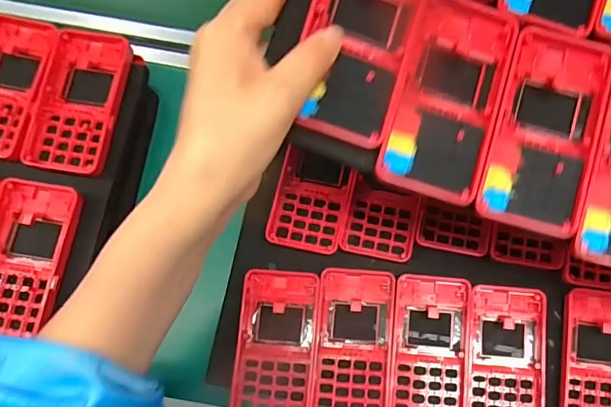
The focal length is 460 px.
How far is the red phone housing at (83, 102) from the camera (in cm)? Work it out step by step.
Edge pixels: (99, 33), (58, 171)
Actual size ~ 12.1 cm
Apparent size = sqrt((99 - 58)**2 + (171 - 33)**2) = 144 px
Distance from the camera = focal length * actual size / apparent size = 460 * 12.1 / 144 = 38.7 cm
